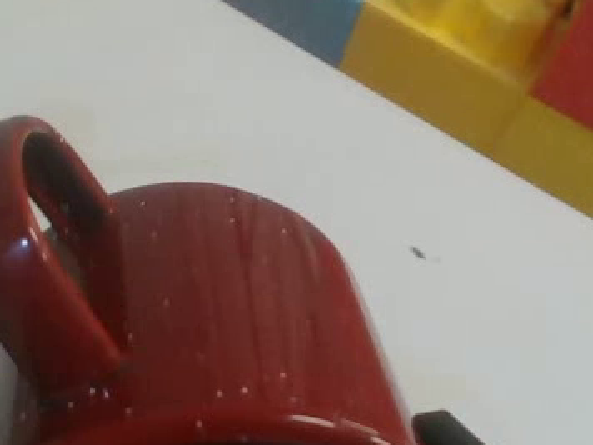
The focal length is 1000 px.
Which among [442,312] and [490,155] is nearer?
[442,312]

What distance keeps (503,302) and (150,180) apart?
169 mm

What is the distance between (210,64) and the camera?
52.7 centimetres

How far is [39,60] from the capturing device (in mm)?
485

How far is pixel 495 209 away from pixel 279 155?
11.3 cm

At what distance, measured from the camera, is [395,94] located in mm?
847

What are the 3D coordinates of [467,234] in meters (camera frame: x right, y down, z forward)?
(0.082, 0.006, 0.489)

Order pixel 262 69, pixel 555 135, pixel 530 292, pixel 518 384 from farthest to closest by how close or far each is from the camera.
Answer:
pixel 555 135 > pixel 262 69 > pixel 530 292 > pixel 518 384

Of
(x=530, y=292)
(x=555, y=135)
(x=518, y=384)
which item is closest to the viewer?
(x=518, y=384)

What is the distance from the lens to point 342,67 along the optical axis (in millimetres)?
857

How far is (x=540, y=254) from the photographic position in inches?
19.51

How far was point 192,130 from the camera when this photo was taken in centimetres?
48.3

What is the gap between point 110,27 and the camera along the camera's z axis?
0.523 meters

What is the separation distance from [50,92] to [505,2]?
0.460m

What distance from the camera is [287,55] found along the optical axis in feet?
1.817

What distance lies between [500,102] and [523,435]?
17.70 inches

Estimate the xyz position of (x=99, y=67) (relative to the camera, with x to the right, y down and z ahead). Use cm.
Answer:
(-9.6, -7.6, 49.6)

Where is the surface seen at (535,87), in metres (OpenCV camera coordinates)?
(0.183, -0.103, 0.793)

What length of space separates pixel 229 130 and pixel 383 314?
4.88 inches

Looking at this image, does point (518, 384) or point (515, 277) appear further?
point (515, 277)

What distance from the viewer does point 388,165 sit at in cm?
51.0

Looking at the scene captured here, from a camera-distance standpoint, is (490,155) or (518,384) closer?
(518,384)

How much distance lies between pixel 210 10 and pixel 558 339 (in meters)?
0.259
